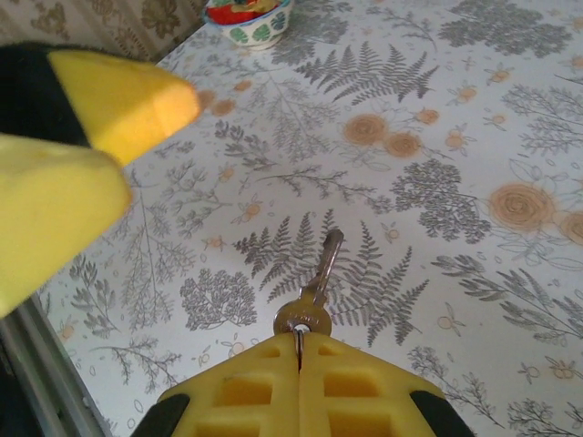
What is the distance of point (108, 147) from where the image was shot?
0.536 ft

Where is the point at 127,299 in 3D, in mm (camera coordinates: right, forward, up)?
(-145, 309, -71)

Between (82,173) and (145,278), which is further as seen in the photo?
(145,278)

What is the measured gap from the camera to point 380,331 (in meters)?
0.237

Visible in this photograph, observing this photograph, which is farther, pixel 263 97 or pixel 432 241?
pixel 263 97

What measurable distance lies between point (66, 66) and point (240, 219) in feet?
0.630

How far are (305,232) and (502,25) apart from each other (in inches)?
11.81

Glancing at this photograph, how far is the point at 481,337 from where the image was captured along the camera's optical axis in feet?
0.718

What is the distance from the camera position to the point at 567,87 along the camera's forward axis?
29.9 cm

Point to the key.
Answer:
(311, 287)

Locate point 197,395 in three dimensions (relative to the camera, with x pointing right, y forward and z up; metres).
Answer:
(-0.018, 0.064, -0.032)

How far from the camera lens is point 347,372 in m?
0.072

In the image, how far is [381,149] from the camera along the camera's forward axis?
31.9cm

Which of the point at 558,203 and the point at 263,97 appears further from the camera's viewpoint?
the point at 263,97

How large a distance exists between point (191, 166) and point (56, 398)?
0.236 m

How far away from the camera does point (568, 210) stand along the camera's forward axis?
0.245 metres

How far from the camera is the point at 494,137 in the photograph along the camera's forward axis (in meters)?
0.293

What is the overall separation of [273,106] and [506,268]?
0.276m
